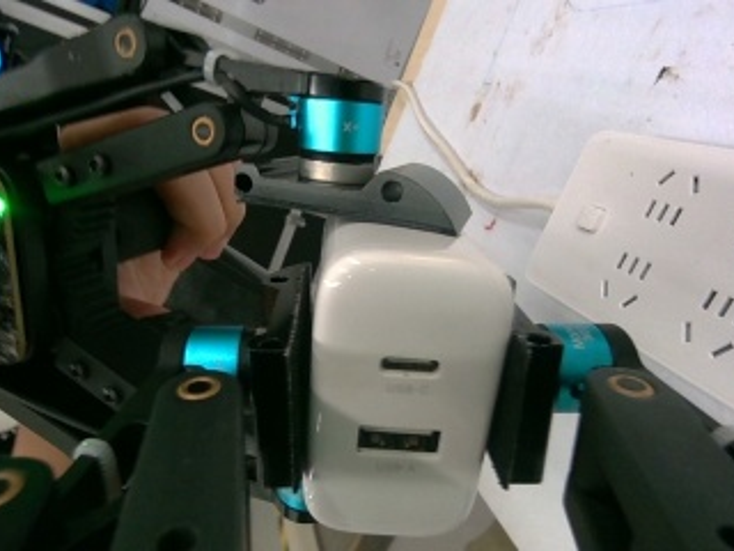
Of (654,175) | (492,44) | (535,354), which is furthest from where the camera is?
(492,44)

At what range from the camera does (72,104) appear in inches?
3.29

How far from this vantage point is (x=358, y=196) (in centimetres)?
6.8

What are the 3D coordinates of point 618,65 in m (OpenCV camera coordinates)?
(0.145, -0.122, 0.299)

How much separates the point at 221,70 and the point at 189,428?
0.191 feet

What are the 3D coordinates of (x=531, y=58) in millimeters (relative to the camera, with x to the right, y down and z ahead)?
(119, -158, 372)

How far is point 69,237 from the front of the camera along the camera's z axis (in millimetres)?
91

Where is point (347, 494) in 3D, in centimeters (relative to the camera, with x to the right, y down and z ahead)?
(-0.4, 4.6, 10.5)

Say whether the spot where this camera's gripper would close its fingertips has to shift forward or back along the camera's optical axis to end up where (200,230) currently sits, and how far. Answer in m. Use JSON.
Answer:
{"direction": "forward", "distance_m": 0.039}

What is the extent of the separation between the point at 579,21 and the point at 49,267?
0.356 meters

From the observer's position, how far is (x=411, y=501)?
0.347 feet

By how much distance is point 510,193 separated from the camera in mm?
355

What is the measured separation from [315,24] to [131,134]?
145.9 centimetres

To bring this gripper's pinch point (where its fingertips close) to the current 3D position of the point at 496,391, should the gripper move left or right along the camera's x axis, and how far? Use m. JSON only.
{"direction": "right", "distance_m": 0.026}

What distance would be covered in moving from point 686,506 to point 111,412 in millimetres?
105

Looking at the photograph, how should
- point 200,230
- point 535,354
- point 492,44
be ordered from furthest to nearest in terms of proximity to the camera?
point 492,44, point 200,230, point 535,354

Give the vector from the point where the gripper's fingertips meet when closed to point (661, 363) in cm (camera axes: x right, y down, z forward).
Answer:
(11.5, 2.6, 9.2)

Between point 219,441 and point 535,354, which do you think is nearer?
point 219,441

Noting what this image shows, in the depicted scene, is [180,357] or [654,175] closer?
[180,357]

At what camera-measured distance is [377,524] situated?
10.7 centimetres

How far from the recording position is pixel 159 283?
160 mm

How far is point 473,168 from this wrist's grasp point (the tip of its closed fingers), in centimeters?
31.5

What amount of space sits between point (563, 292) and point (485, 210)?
13.2 cm

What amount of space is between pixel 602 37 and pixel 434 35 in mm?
247

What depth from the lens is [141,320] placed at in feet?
0.381

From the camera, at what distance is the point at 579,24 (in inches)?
13.23
